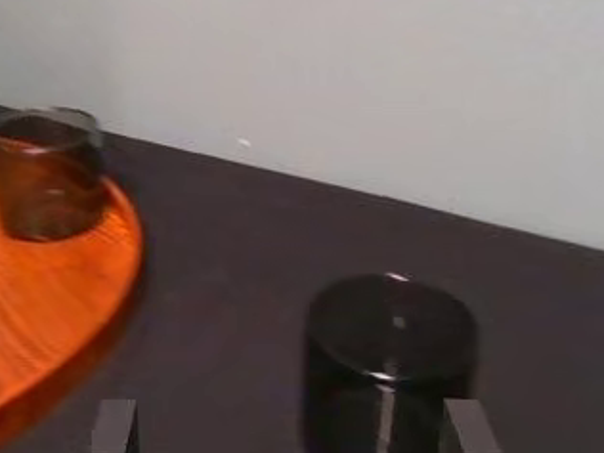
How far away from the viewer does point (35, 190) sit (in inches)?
16.48

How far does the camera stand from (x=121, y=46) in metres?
0.569

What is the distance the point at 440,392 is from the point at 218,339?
139mm

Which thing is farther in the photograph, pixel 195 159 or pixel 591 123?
pixel 195 159

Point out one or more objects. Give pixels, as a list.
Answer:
- glass (392, 383)

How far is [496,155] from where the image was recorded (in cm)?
46.7

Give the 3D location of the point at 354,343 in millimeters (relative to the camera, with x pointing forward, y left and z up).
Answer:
(282, -19, -43)

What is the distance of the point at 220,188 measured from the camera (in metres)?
0.512

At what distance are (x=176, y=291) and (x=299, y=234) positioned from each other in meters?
0.092

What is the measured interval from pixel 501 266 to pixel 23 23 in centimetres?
43.0

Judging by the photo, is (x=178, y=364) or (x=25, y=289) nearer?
(x=178, y=364)

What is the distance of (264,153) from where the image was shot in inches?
21.49

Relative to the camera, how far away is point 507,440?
0.314 metres

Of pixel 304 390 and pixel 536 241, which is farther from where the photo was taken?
pixel 536 241

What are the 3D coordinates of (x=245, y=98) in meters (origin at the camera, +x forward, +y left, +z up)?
(0.534, 0.041, 0.092)

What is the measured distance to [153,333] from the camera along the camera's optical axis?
369mm

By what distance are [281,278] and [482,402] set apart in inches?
5.16

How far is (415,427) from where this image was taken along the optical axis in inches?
10.40
